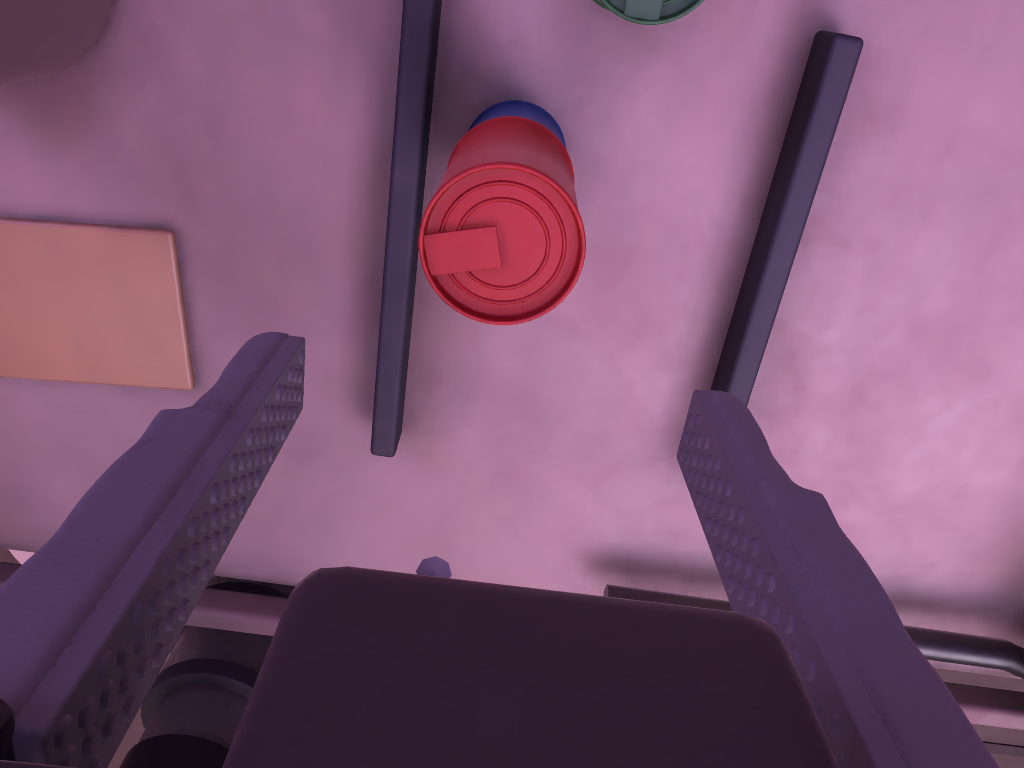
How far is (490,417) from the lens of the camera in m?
0.490

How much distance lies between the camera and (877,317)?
453mm

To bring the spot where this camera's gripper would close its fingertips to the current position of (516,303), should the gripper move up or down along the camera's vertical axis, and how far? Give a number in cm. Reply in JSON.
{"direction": "up", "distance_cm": 3.0}

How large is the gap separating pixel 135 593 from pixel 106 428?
463 millimetres

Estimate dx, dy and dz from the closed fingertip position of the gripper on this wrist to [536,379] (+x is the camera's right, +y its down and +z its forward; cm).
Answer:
(1.8, -0.6, 30.9)

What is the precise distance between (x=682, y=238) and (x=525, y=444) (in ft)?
0.518

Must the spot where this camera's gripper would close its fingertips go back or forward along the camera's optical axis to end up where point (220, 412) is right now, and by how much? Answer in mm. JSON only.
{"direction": "back", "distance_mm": 41}

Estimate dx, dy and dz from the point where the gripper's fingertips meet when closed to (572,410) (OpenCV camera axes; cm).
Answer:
(4.0, 1.3, 31.8)

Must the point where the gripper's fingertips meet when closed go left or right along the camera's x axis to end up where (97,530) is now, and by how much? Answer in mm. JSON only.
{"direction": "left", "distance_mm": 48}

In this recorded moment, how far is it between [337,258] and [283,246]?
0.099 ft

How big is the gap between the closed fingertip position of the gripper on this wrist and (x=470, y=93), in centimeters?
27.9

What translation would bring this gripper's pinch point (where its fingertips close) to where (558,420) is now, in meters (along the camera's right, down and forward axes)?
(0.032, 0.019, 0.321)

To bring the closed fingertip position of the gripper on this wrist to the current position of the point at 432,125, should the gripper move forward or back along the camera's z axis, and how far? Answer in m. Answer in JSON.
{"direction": "forward", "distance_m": 0.243}

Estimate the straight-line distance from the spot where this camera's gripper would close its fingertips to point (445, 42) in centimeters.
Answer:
28.4

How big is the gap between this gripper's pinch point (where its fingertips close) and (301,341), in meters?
0.042

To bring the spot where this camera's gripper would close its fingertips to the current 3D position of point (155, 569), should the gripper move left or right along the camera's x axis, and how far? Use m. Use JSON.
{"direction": "left", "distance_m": 0.039}

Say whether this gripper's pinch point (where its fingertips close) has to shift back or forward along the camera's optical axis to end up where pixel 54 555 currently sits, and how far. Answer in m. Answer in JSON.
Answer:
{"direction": "back", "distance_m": 0.076}

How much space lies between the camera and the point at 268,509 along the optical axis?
1.730 ft

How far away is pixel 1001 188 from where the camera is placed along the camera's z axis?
41.8cm

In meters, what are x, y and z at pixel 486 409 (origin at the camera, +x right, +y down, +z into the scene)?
(-0.016, 0.016, 0.488)
